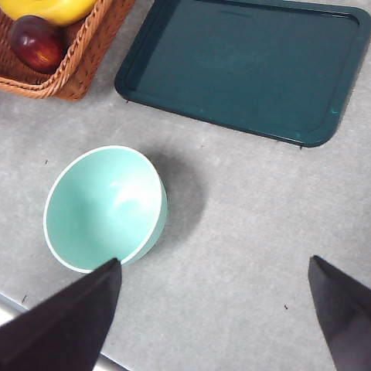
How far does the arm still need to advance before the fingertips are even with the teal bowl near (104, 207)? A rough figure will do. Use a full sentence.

Projected onto the approach axis, the distance from the fingertips to the teal bowl near (104, 207) comes to 24 cm.

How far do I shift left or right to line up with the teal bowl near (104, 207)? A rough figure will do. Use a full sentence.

The left/right gap between the gripper fingers and the teal bowl near (104, 207) measures 12 cm to the left.

